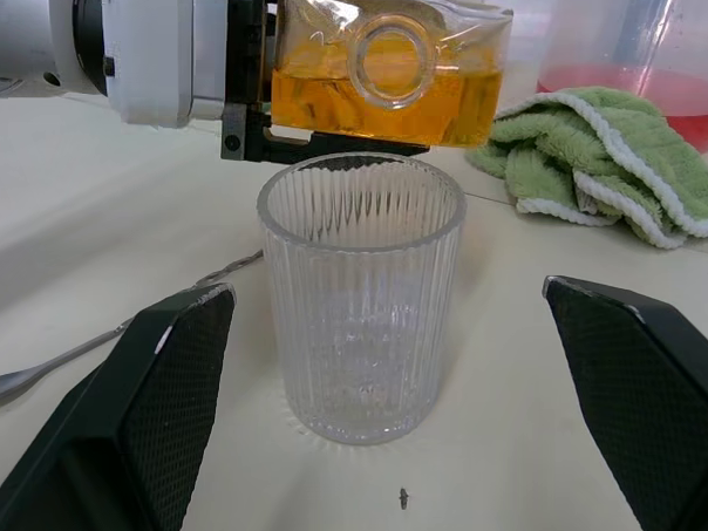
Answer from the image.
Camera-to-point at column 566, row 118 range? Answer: About 0.296m.
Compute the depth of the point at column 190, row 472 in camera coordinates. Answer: About 0.076m.
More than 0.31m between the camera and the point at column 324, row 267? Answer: No.
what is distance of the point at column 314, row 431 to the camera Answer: About 0.183m.
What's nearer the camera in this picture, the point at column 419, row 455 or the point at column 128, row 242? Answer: The point at column 419, row 455.
